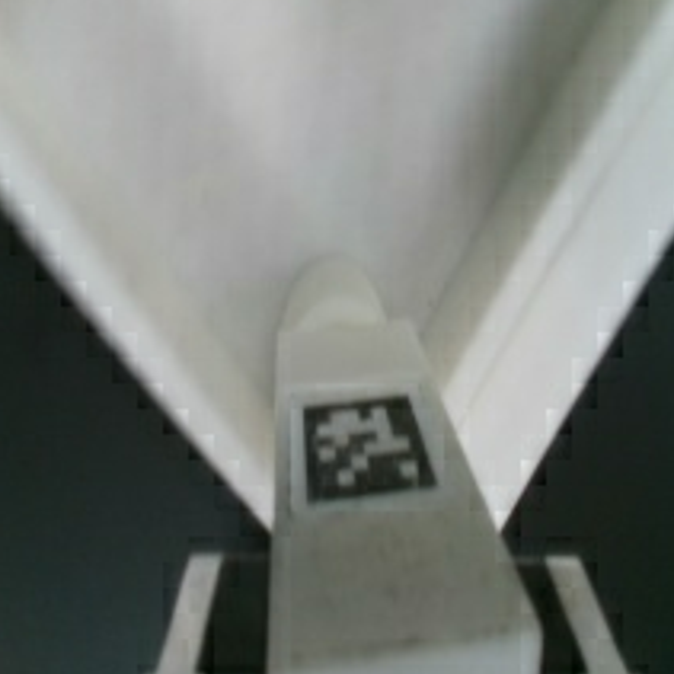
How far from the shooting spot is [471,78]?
13.9cm

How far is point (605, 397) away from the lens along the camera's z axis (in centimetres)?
16.1

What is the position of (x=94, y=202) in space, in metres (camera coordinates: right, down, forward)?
(-0.060, -0.019, 0.126)

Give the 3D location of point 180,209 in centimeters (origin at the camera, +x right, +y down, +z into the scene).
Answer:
(-4.3, -2.0, 13.9)

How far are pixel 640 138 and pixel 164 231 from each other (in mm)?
121

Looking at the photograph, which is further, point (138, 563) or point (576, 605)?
point (138, 563)

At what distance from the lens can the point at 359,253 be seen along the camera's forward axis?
0.146 m

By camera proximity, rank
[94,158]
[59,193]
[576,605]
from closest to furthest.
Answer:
[576,605]
[59,193]
[94,158]

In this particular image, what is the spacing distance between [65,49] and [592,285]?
0.136 m

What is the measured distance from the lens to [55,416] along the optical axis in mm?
148

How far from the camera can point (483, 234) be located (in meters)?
0.144

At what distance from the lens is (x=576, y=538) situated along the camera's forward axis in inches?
6.70

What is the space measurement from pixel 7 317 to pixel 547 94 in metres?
0.155

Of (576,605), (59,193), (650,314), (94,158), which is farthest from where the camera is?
(650,314)

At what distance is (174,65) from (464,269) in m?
0.085

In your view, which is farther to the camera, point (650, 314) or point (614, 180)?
point (650, 314)

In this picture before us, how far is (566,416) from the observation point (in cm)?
16.1

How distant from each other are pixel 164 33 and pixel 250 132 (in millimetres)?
25

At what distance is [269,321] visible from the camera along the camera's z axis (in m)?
0.147

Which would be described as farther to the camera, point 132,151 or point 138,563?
point 138,563

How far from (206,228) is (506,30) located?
0.088m

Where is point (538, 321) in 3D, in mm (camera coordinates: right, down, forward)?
(50, -2, 125)

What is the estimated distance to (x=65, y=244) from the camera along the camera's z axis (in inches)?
4.41
